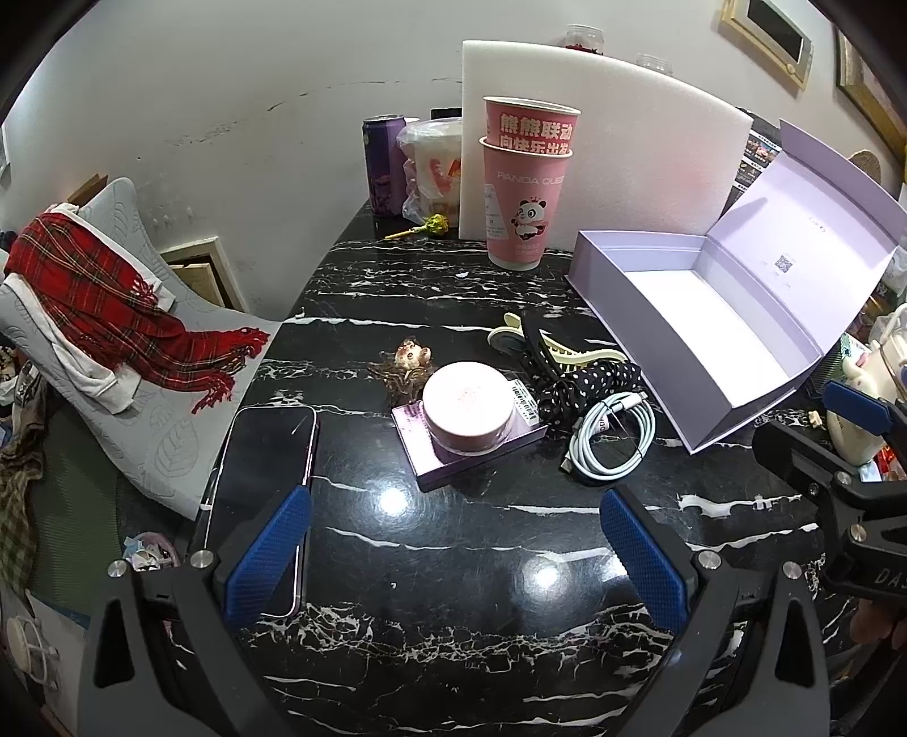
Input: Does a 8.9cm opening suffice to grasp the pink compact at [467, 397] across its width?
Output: yes
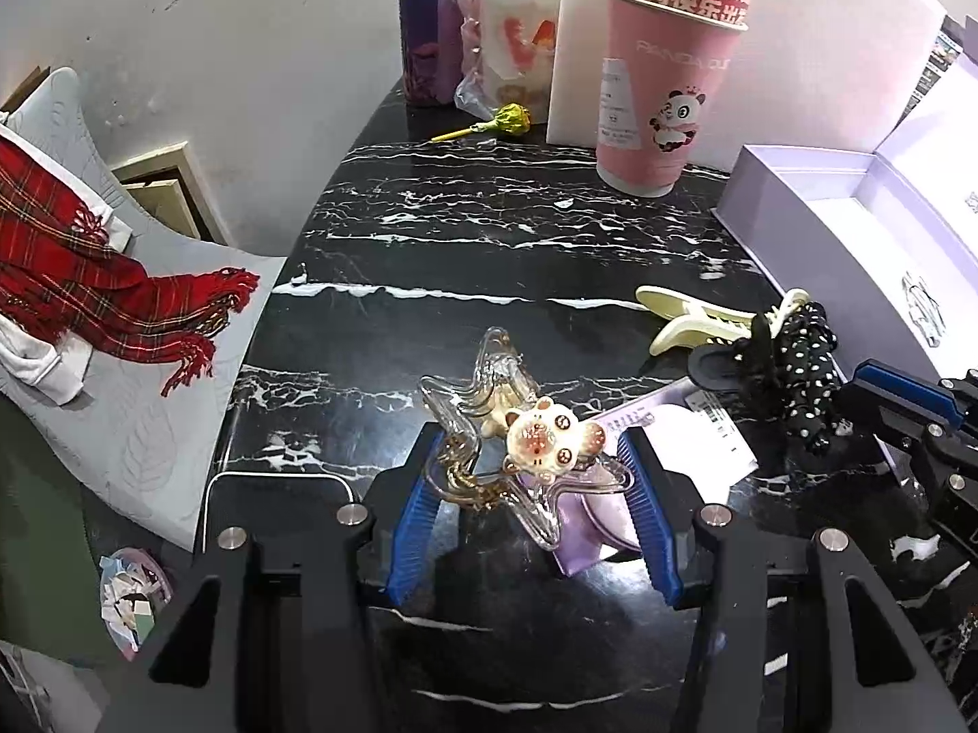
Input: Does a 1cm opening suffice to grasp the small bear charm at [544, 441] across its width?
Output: no
